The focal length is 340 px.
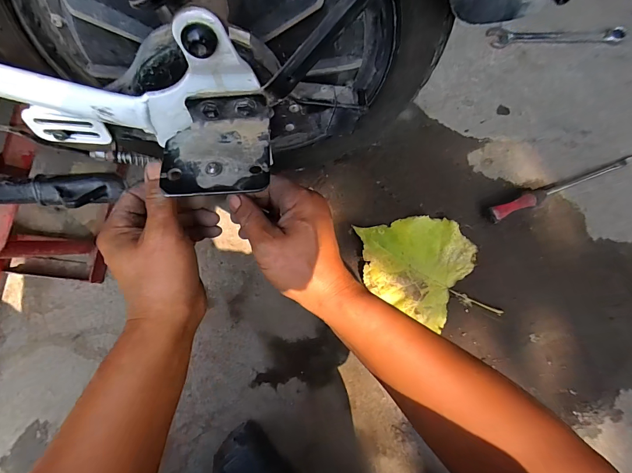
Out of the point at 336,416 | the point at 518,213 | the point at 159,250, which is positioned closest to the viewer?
the point at 159,250

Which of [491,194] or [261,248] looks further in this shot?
[491,194]

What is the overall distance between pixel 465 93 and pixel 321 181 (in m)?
0.307

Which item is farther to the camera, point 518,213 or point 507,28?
point 507,28

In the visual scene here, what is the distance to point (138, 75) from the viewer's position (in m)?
0.218

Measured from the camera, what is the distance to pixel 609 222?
56.2 centimetres

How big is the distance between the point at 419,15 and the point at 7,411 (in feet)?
2.397

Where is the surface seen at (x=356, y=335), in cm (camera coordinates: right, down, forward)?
(3.2, 8.0, 27.5)

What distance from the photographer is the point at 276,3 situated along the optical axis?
0.707 ft

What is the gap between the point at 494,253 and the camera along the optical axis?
55.7 cm

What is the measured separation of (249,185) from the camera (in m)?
0.202

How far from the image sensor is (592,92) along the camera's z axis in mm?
608

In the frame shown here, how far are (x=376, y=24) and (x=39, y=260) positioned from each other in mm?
612

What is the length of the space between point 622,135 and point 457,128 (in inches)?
10.81

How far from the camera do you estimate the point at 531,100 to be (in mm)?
612

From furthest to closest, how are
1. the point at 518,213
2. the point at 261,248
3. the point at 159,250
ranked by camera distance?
1. the point at 518,213
2. the point at 261,248
3. the point at 159,250

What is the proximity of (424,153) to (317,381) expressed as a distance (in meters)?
0.415

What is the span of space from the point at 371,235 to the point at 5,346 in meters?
0.604

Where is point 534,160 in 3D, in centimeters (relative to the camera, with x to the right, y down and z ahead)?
(37.7, -13.2, 59.9)

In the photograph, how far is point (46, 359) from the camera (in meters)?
0.518

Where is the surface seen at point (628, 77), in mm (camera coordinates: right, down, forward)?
(567, -290, 632)

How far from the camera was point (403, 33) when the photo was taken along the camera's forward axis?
244mm

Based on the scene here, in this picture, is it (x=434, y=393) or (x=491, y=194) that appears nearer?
(x=434, y=393)
